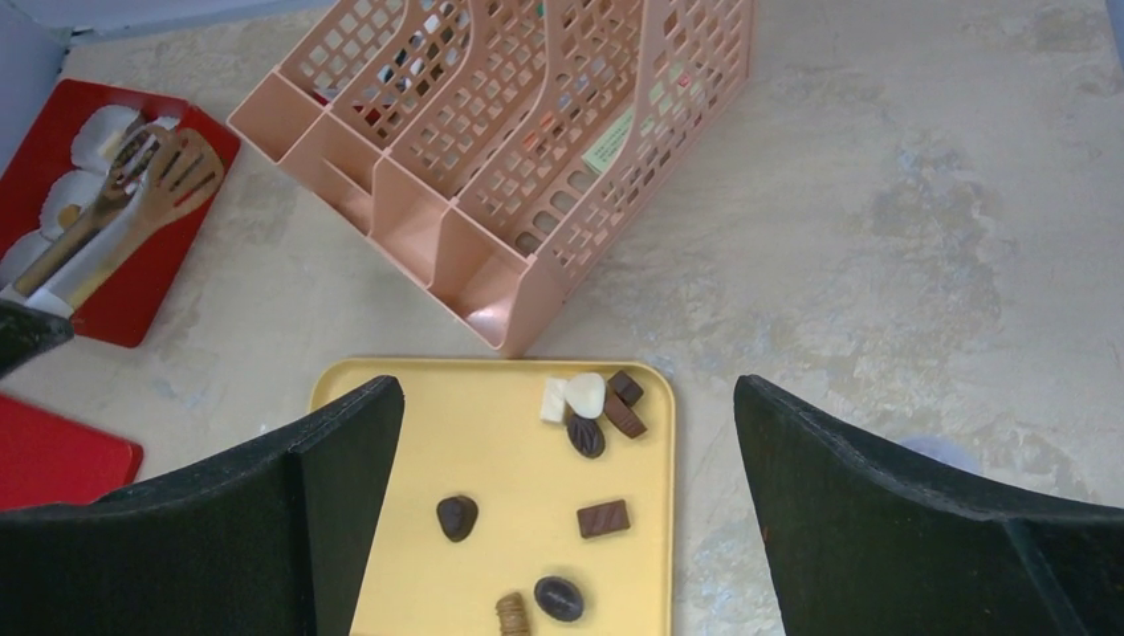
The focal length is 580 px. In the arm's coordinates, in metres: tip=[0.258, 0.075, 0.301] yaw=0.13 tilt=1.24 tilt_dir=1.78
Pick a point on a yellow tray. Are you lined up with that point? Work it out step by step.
Yellow tray: pixel (481, 451)
Where the gripper would land if lowered vertically: (665, 476)
Gap right in the image ~ -0.142 m
Gap up in the image ~ 0.023 m
Image right, in the arm's axes = (cos(yaw), sin(yaw)) = (cos(0.13), sin(0.13)) = (0.992, 0.130)
Image up, in the arm's axes = (-sin(yaw), cos(yaw)) = (-0.130, 0.992)
Move = gap right * image right + gap up * image up = -0.142 * (0.992, 0.130) + 0.023 * (-0.130, 0.992) = (-0.144, 0.004) m
New position = tip + move = (0.258, 0.075) + (-0.144, 0.004) = (0.114, 0.079) m
Length of the move = sqrt((-0.144)**2 + 0.004**2) = 0.144 m
Lined up (within 0.02 m)? 0.144 >= 0.02, so no
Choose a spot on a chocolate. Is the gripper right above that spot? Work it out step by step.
Chocolate: pixel (602, 520)
Where the gripper would land if lowered vertically: (665, 476)
Gap right in the image ~ -0.045 m
Gap up in the image ~ -0.029 m
Image right, in the arm's axes = (cos(yaw), sin(yaw)) = (cos(0.13), sin(0.13)) = (0.992, 0.130)
Image up, in the arm's axes = (-sin(yaw), cos(yaw)) = (-0.130, 0.992)
Move = gap right * image right + gap up * image up = -0.045 * (0.992, 0.130) + (-0.029) * (-0.130, 0.992) = (-0.041, -0.035) m
New position = tip + move = (0.258, 0.075) + (-0.041, -0.035) = (0.217, 0.040) m
Length of the move = sqrt((-0.041)**2 + (-0.035)**2) = 0.054 m
Lined up (within 0.02 m)? 0.054 >= 0.02, so no
